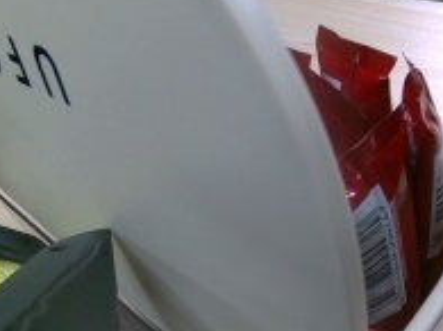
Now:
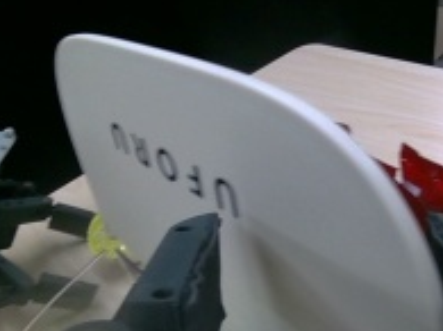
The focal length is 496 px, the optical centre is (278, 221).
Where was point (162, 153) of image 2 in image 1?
out of view
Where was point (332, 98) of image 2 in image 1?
hidden
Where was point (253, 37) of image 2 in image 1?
out of view
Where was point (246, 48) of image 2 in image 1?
out of view
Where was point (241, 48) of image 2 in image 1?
out of view
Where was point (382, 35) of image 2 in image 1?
out of view
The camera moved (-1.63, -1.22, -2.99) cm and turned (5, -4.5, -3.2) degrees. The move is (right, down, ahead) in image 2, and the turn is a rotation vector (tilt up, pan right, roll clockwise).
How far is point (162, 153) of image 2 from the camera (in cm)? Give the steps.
Match in image 1: out of view, so can't triangulate
Depth by eye: about 13.0 cm
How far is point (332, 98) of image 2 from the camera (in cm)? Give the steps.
Match in image 1: hidden, so can't triangulate
Depth by eye: about 52.2 cm
